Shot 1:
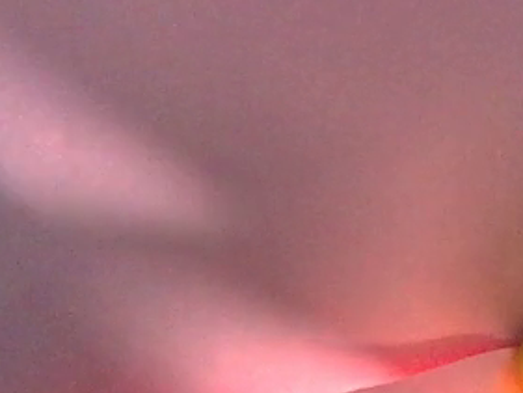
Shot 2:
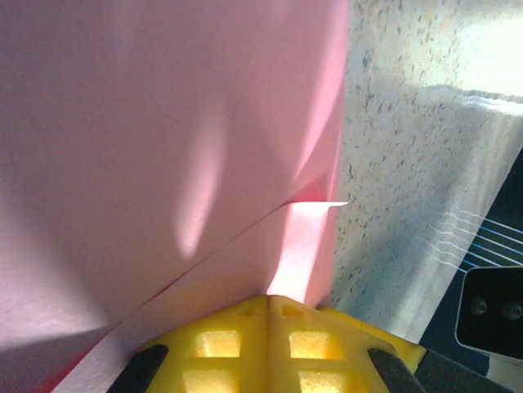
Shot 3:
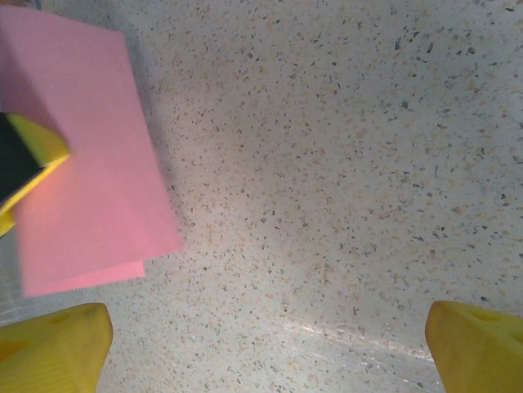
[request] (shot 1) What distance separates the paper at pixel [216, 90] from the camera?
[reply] Seen from the camera, the paper at pixel [216, 90] lies at a depth of 9.0 cm.
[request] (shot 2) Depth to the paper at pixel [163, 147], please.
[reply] Measured from the camera, the paper at pixel [163, 147] is 5.1 cm away.
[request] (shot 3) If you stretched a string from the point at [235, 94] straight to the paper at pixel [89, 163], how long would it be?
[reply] Going straight from the point at [235, 94] to the paper at pixel [89, 163] covers 11.0 cm.
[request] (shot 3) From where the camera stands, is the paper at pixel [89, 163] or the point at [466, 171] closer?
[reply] For the paper at pixel [89, 163] versus the point at [466, 171], closer to the camera is the point at [466, 171].
